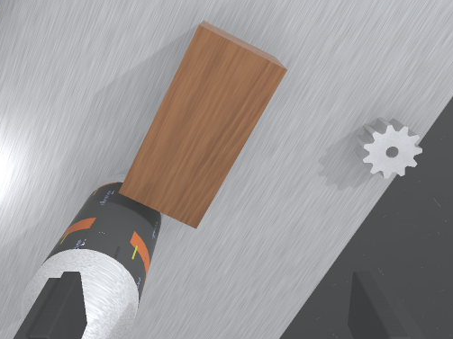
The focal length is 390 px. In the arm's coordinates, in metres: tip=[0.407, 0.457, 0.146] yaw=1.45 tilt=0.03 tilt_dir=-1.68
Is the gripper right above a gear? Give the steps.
Gear: at (382, 140)
Spot straight below the gripper: (219, 164)
Offset right in the image ≈ 0.114 m
Offset up in the image ≈ 0.003 m
Image right, in the arm's axes = (cos(yaw), sin(yaw)) = (cos(1.45), sin(1.45)) = (0.121, 0.993)
Image up, in the arm's axes = (-sin(yaw), cos(yaw)) = (-0.993, 0.121)
Move = offset right · image right + offset up · image up = 0.114 · (0.121, 0.993) + 0.003 · (-0.993, 0.121) = (0.011, 0.114) m
Goal = tip + move = (0.407, 0.457) + (0.011, 0.114) = (0.418, 0.571) m
Distance to move = √(0.011² + 0.114²) = 0.115 m
Lined up (within 0.02 m)? 0.115 ≥ 0.02, so no
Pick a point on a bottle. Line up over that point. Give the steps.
Bottle: at (104, 259)
Spot straight below the gripper: (219, 164)
Offset right in the image ≈ -0.064 m
Offset up in the image ≈ -0.037 m
Image right, in the arm's axes = (cos(yaw), sin(yaw)) = (cos(1.45), sin(1.45)) = (0.121, 0.993)
Image up, in the arm's axes = (-sin(yaw), cos(yaw)) = (-0.993, 0.121)
Move = offset right · image right + offset up · image up = -0.064 · (0.121, 0.993) + (-0.037) · (-0.993, 0.121) = (0.029, -0.068) m
Goal = tip + move = (0.407, 0.457) + (0.029, -0.068) = (0.436, 0.389) m
Distance to move = √(0.029² + (-0.068)²) = 0.074 m
Lined up to begin with (within 0.02 m)? 0.074 ≥ 0.02, so no
